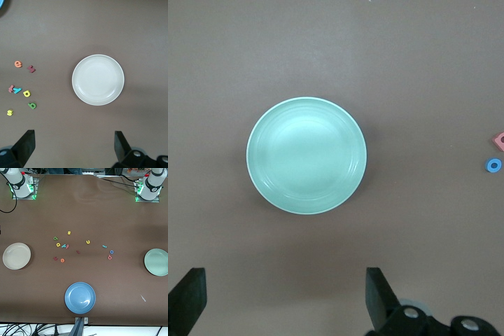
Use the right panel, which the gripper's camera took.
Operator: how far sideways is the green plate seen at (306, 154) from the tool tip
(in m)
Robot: right 0.015 metres
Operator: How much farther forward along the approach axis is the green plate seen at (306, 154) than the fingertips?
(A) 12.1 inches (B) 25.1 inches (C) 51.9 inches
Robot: A
